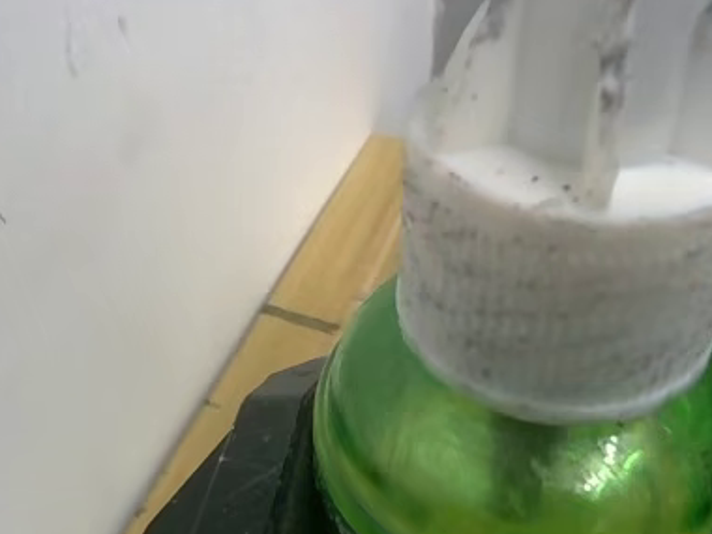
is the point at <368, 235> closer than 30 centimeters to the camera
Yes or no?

no

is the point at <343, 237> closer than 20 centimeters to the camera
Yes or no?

no

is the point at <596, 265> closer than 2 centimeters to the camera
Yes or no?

no

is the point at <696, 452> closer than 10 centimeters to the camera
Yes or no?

yes

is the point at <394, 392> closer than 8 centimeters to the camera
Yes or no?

yes

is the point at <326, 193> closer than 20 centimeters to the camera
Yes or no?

no

